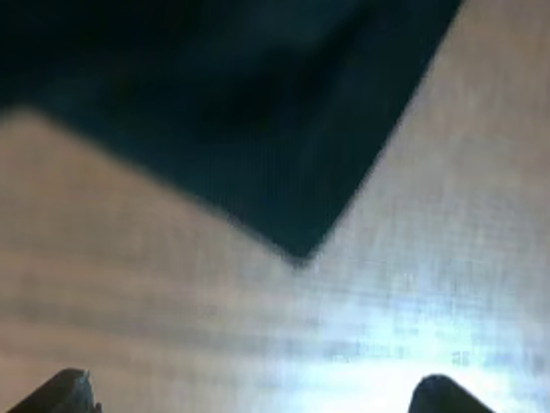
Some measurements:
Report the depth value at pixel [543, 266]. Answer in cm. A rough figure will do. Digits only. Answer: 19
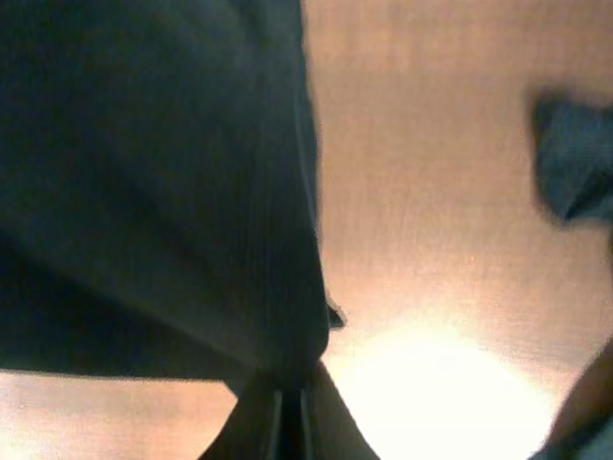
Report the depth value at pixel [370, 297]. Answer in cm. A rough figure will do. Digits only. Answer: 38
